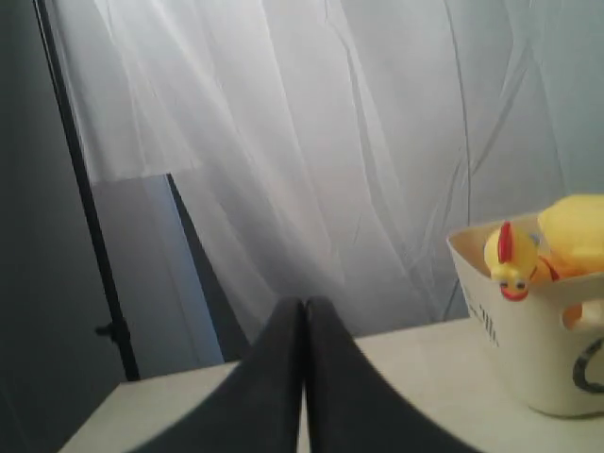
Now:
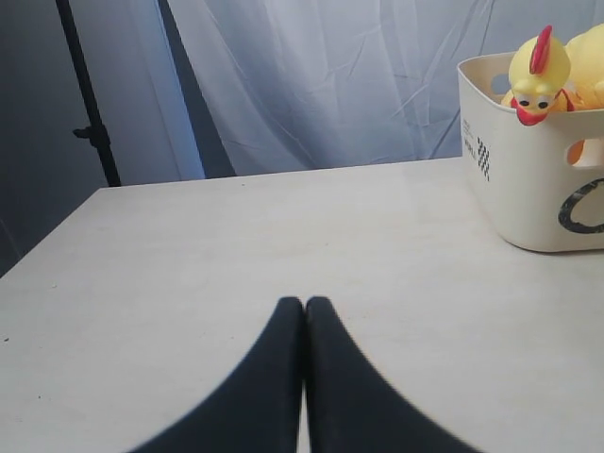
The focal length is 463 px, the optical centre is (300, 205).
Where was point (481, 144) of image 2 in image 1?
[483, 311]
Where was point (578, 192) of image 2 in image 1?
[585, 353]
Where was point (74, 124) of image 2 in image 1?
[96, 321]
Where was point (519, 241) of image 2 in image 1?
[541, 406]
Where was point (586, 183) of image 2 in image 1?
[589, 344]
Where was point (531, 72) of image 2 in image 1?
[501, 262]
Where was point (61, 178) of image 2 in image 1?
[80, 374]
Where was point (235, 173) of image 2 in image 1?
hidden
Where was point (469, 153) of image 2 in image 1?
[476, 317]
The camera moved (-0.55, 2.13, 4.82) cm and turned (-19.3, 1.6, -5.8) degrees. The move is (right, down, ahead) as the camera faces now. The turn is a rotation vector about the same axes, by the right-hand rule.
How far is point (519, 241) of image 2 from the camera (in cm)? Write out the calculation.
Match in image 1: (541, 406)
Lens distortion: small
With the camera's turn undone = (541, 406) rotated by (19.3, -1.6, 5.8) degrees = (493, 257)
Shift in x = 493 - 519 = -26 px
Pixels from centre = 493 - 300 = 193 px
Depth = (focal length * move right - pixels from centre * move ahead) / shift = (463 * (-0.55) - 193 * 4.82) / (-26) = (-254.65 - 930.26) / (-26) = -1184.91 / (-26) = 45.6 cm
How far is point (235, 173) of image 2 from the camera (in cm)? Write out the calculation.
Match in image 1: hidden, so can't triangulate
Depth by eye ≈ 105.3 cm
